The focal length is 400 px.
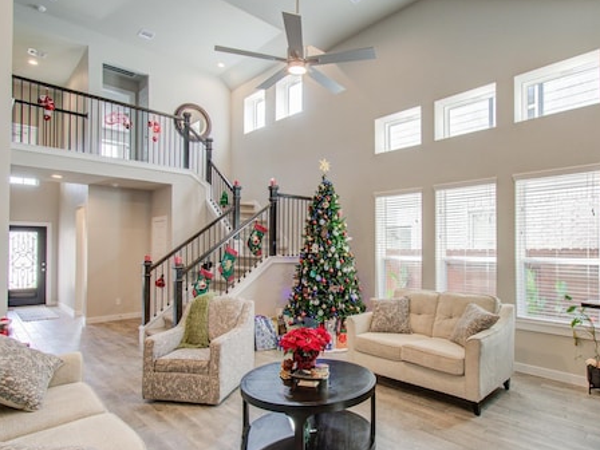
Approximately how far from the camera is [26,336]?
23.7ft

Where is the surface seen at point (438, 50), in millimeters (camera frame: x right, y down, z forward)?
(1931, -2413, 5447)

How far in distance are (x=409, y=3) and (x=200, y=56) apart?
4.94 metres

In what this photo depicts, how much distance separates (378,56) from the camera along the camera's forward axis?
633 centimetres

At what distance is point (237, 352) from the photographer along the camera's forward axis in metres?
4.02

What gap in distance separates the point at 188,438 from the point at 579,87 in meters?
5.18

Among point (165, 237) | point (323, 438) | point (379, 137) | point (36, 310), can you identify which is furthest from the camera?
point (36, 310)

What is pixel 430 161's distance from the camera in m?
5.48

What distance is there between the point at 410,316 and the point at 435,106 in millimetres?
2954

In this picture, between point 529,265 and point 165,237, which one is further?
point 165,237

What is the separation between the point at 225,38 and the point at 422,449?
313 inches

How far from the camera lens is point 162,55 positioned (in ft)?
30.1

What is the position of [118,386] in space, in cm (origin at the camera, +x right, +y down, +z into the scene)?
(-190, 171, 438)

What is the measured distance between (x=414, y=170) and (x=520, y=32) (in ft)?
6.83

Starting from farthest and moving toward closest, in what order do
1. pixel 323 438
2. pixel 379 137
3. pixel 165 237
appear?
pixel 165 237
pixel 379 137
pixel 323 438

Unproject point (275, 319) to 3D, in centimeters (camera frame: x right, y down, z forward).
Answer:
(-38, 155, 654)

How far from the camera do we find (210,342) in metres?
3.94

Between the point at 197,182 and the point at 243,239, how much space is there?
1706mm

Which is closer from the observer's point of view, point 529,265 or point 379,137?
point 529,265

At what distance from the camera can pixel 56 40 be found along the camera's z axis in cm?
838

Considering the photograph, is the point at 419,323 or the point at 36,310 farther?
the point at 36,310

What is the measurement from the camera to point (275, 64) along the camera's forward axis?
860 centimetres

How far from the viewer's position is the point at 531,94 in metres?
4.60
